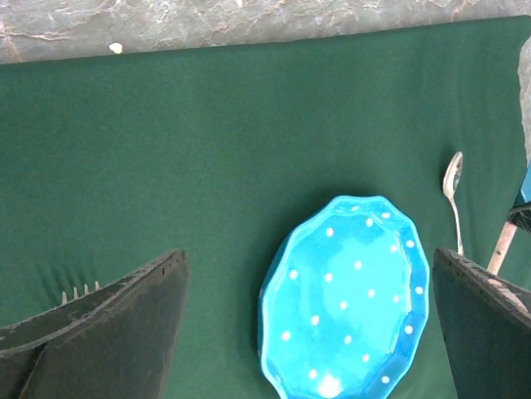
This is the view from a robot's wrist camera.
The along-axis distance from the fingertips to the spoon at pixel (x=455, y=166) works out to 24.4 cm.
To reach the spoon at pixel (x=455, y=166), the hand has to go right.
